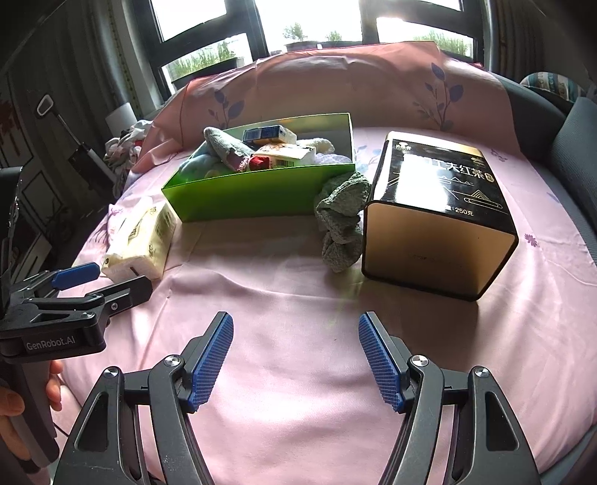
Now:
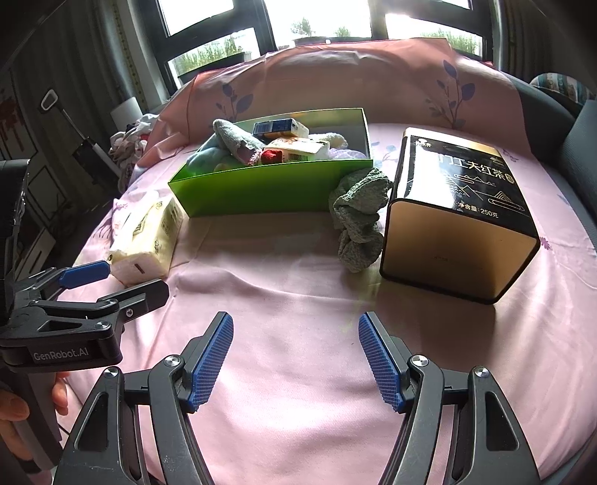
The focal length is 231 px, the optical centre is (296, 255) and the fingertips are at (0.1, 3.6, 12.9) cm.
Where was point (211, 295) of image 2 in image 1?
[203, 296]
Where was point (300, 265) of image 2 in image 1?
[287, 266]
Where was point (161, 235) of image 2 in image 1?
[155, 239]
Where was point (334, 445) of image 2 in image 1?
[319, 437]
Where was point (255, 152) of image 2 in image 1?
[244, 158]
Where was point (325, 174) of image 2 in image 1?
[309, 178]
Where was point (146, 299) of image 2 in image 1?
[130, 294]
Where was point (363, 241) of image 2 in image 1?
[344, 242]
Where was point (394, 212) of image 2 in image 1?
[370, 213]
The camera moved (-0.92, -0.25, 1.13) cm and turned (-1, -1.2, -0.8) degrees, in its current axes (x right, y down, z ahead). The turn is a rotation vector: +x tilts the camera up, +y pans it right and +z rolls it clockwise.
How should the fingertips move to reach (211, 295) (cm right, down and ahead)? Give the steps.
In image 1: (203, 296)
Lens distortion: small
With the camera's turn undone = (203, 296) rotated by (1, 1.2, 0.8) degrees = (208, 290)
Disparity in y = 290 - 295 = -5 px, too small to triangulate
Estimated depth ≈ 22.5 cm
Right of the camera ≈ -8.9 cm
Down from the camera ≈ 4.2 cm
From the fingertips = (right, down, depth) - fingertips = (-8.9, 4.2, 22.5) - (0.1, 3.6, 12.9) = (-9.0, 0.6, 9.6) cm
Is that point where the fingertips would close? no
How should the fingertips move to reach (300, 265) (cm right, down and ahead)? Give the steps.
In image 1: (287, 266)
Lens distortion: small
With the camera's turn undone = (287, 266) rotated by (1, 1.2, 0.8) degrees = (292, 262)
Disparity in x = 292 - 300 = -8 px, too small to triangulate
Estimated depth ≈ 23.0 cm
Right of the camera = (x - centre x) * depth / focal length = (300 - 296) * 23.0 / 231 = 0.4 cm
Down from the camera = (y - centre y) * depth / focal length = (265 - 255) * 23.0 / 231 = 1.0 cm
From the fingertips = (right, down, depth) - fingertips = (0.4, 1.0, 23.0) - (0.1, 3.6, 12.9) = (0.3, -2.6, 10.1) cm
Is that point where the fingertips would close? no
